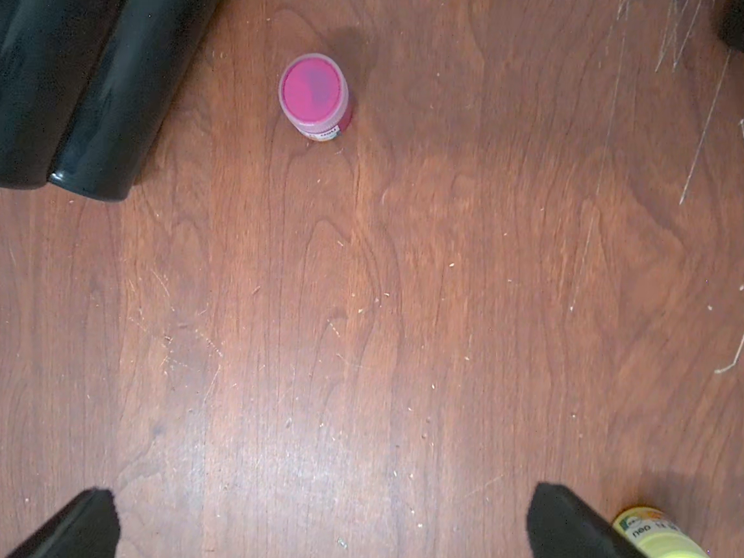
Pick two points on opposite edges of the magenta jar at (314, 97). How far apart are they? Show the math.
Real size ≈ 3.3 cm
Edges: (281, 106), (347, 89)
Size in pixels = √((347 − 281)² + (106 − 89)²) = 68 px
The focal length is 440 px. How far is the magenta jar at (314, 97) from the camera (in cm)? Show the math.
Distance = focal length × real size / size in pixels = 440 × 3.3 / 68 = 21.4 cm
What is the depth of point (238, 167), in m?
0.254
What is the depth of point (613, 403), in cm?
22.4
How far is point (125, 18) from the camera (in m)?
0.194
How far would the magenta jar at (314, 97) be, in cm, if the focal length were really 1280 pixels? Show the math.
Distance = focal length × real size / size in pixels = 1280 × 3.3 / 68 = 62.1 cm
